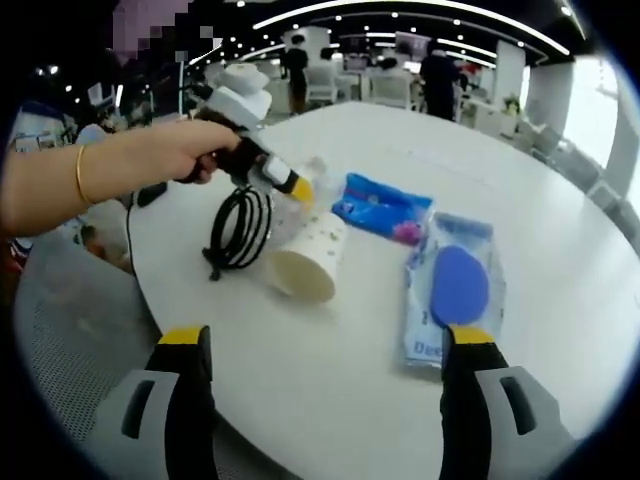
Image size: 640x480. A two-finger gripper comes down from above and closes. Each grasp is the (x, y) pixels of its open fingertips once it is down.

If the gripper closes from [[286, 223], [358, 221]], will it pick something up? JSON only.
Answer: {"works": false, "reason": "slips"}

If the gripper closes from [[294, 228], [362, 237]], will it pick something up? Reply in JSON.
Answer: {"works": true}

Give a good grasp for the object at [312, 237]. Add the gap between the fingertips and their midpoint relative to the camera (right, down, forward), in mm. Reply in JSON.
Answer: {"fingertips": [[287, 237], [361, 251]], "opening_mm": 83, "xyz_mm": [-2, 9, 224]}

